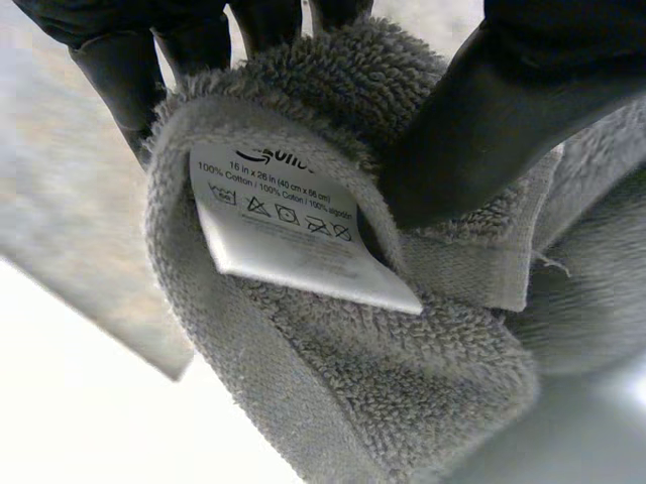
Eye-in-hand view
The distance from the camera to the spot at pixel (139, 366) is 628 mm.
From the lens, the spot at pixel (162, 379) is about 641 mm away.
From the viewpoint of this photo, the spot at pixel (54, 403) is 450 mm away.
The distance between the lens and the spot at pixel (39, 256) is 602 mm.
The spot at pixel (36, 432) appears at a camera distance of 431 mm.
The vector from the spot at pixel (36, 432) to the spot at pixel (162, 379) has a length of 216 mm.
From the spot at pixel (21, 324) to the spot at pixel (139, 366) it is 180 mm.
